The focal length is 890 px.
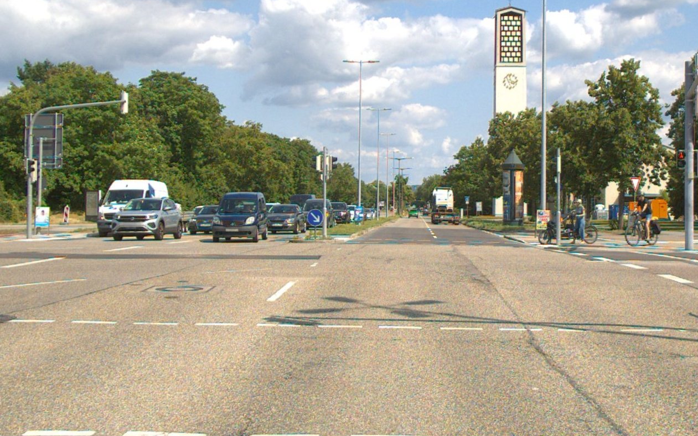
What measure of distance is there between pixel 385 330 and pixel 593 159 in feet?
154

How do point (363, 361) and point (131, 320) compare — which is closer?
point (363, 361)

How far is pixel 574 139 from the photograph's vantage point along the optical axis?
62.8 metres

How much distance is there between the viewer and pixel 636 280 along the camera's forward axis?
15.5 m

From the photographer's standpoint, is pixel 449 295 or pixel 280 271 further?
pixel 280 271

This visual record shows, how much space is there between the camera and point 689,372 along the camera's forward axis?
305 inches

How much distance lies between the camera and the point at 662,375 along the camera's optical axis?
7602mm

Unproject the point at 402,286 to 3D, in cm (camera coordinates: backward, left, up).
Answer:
(-1469, -89, -108)

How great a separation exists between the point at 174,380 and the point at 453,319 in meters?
4.54

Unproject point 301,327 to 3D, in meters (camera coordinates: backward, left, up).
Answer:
(-10.27, 0.53, -1.19)

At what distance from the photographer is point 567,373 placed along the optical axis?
771 centimetres

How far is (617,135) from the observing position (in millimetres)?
50975

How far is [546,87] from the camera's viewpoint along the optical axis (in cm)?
4061

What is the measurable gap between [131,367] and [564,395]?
3.70 m

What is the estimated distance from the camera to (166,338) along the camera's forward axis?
9495 millimetres

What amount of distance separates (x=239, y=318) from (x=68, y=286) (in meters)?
4.96

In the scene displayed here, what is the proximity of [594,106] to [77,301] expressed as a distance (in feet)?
148

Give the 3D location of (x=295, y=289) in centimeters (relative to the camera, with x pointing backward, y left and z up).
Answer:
(-1416, 82, -106)

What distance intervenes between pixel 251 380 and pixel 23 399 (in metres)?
1.69

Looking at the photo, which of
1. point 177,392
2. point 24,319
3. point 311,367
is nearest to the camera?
point 177,392

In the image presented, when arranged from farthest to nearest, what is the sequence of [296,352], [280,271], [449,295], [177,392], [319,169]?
[319,169] > [280,271] > [449,295] > [296,352] > [177,392]

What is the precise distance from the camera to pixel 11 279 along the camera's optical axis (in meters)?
16.3
